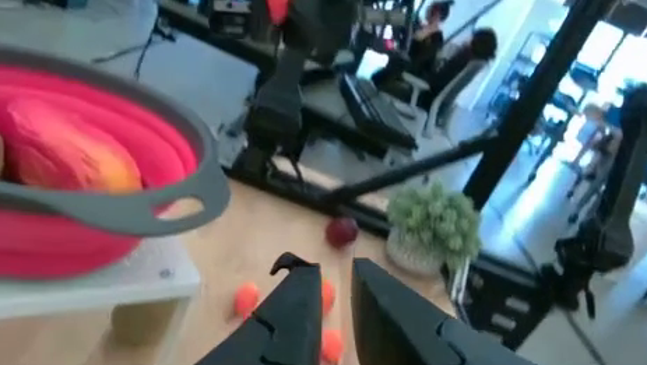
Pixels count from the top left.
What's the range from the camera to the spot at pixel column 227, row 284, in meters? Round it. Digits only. 0.5
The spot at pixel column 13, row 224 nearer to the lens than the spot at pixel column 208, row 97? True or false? True.
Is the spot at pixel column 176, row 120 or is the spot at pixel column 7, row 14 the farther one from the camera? spot at pixel column 7, row 14
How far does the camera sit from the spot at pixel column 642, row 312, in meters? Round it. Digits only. 3.5
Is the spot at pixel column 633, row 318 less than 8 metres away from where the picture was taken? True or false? True.
